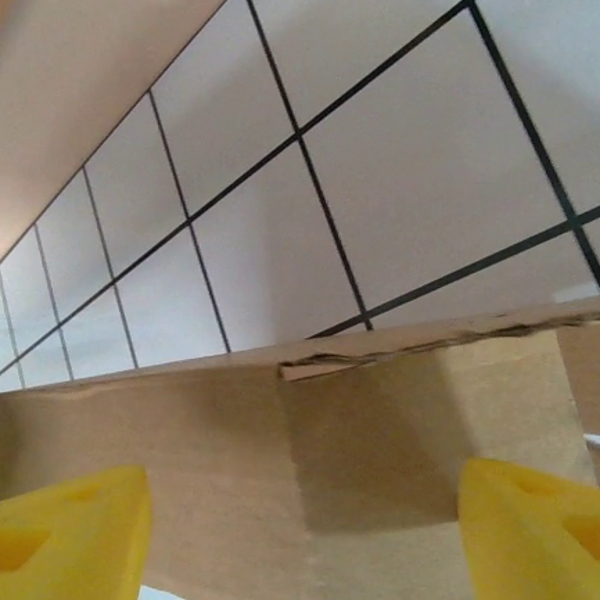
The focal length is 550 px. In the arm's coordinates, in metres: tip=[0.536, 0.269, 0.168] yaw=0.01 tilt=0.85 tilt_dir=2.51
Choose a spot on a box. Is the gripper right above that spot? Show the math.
Box: at (305, 460)
Going straight down, the gripper lands at: (302, 491)
Gap right in the picture ≈ 0.000 m
Gap up in the picture ≈ 0.006 m
Picture right, in the arm's axes = (cos(yaw), sin(yaw)) = (cos(0.01), sin(0.01)) = (1.000, 0.010)
Picture up, in the arm's axes = (-sin(yaw), cos(yaw)) = (-0.010, 1.000)
Move = gap right × picture right + gap up × picture up = 0.000 × (1.000, 0.010) + 0.006 × (-0.010, 1.000) = (0.000, 0.006) m
Goal = tip + move = (0.536, 0.269) + (0.000, 0.006) = (0.536, 0.275) m
Distance to move = √(0.000² + 0.006²) = 0.006 m
Lined up (within 0.02 m)? 0.006 < 0.02, so yes
